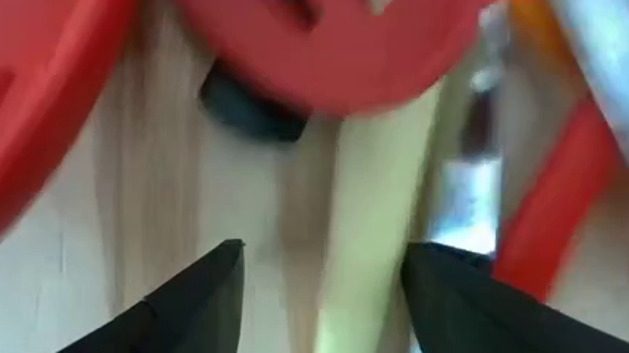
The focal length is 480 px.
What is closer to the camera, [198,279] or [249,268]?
[198,279]

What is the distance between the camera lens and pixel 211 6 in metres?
0.089

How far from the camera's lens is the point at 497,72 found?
106 mm

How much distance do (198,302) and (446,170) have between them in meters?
0.061

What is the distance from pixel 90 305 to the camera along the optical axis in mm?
117

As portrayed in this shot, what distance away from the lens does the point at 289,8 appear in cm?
8.9

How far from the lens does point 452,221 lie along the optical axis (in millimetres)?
106

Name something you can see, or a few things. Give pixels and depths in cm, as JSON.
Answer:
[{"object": "thin pale-yellow tool handle", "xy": [364, 227], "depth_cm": 10.6}]

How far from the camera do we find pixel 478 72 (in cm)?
10.4

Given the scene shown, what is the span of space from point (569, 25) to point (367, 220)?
5.7cm

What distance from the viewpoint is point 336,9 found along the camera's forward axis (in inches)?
3.34

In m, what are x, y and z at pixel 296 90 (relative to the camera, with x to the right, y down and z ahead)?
(-0.003, -0.015, 0.084)

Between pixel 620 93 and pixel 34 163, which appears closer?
pixel 34 163

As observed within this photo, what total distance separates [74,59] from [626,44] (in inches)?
4.03

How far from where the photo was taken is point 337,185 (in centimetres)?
10.7

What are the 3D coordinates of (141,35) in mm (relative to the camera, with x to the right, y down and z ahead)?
(-42, -34, 113)

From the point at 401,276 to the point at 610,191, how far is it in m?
0.055

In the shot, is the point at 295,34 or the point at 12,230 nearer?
the point at 295,34
